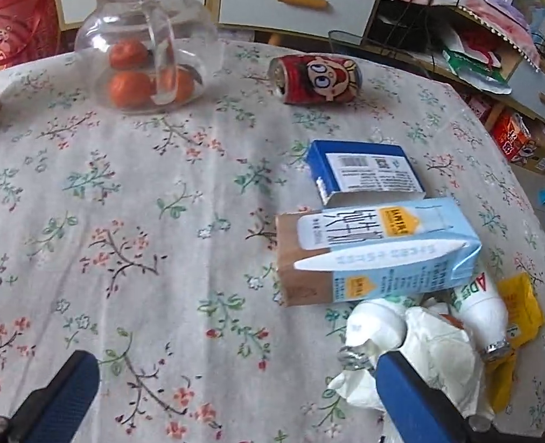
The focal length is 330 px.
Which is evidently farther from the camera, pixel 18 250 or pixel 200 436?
pixel 18 250

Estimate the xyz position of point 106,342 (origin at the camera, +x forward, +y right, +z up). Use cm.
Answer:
(16.2, -9.4, -6.8)

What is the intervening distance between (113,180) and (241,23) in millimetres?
661

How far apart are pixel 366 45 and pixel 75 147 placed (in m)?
0.785

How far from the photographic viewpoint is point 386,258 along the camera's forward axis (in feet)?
0.548

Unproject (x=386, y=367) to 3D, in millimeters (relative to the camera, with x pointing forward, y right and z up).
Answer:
(102, 41, -49)

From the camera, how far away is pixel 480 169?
34.7cm

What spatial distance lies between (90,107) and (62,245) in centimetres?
15.4

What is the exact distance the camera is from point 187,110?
0.931 feet

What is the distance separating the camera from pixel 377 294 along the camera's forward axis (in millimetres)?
180

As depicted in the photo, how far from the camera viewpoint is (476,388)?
12.8cm

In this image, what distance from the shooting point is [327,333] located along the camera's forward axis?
0.198 m

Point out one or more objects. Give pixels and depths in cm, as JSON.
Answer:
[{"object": "flowered table", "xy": [140, 257], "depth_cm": 19.8}, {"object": "blue box", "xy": [363, 173], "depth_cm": 25.1}, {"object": "red can", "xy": [315, 78], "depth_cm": 29.6}, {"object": "light blue milk carton", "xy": [378, 252], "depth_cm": 16.8}, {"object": "white bottle", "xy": [482, 308], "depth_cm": 17.7}]

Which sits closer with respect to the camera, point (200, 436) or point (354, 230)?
point (200, 436)

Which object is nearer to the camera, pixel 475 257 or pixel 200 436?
pixel 200 436

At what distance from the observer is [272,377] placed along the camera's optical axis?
0.173 meters

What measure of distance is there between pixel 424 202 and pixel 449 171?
0.170 meters

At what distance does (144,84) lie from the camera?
0.807ft
